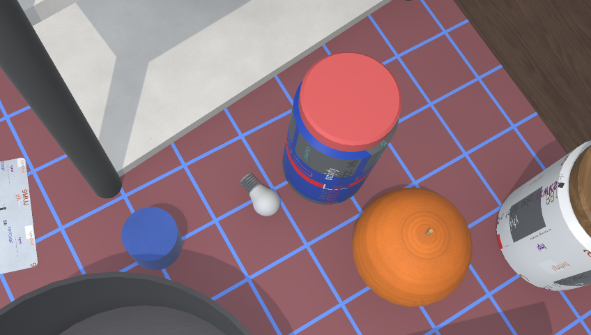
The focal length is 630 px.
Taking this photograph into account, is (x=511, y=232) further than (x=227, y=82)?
No

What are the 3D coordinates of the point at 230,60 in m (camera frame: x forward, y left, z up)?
(0.512, 0.053, 0.087)

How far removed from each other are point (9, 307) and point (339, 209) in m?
0.25

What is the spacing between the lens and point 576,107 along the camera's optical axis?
1.46 meters

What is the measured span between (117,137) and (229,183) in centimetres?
9.3

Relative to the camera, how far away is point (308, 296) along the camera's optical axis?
1.535ft

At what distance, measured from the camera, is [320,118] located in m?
0.37

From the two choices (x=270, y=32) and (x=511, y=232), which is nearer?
(x=511, y=232)

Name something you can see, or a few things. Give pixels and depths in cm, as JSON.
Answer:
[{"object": "jar", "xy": [339, 126], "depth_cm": 37.2}, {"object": "cylinder", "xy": [152, 238], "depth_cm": 43.4}, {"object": "bulb", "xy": [261, 196], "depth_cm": 46.9}]

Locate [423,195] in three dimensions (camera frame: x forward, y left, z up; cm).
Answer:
(42.9, -8.7, -1.9)

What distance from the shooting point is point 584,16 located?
1546 mm

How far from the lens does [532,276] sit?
46.8 centimetres

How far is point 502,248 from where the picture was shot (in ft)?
1.59

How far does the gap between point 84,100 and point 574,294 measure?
40.9 centimetres

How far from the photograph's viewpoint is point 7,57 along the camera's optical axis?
0.27m

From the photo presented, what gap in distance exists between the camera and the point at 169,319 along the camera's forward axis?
45.0cm

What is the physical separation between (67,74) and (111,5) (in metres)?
0.07
